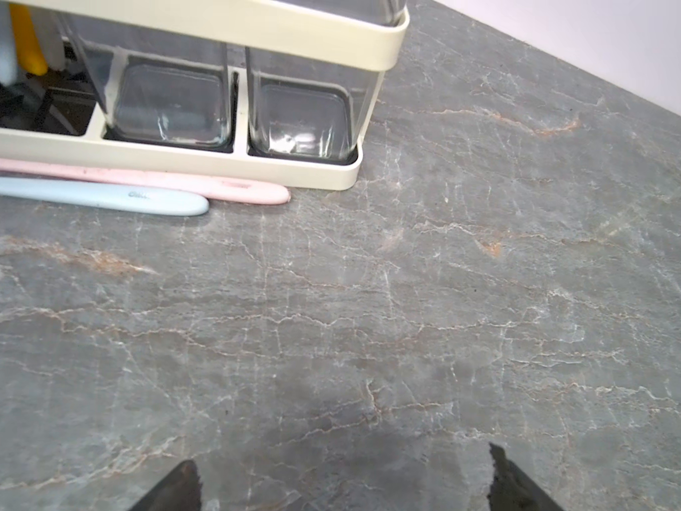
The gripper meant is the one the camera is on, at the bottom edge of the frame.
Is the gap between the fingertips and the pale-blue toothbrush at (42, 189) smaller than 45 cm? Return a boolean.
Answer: True
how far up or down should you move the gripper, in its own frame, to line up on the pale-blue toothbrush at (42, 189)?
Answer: Up 5.4 cm
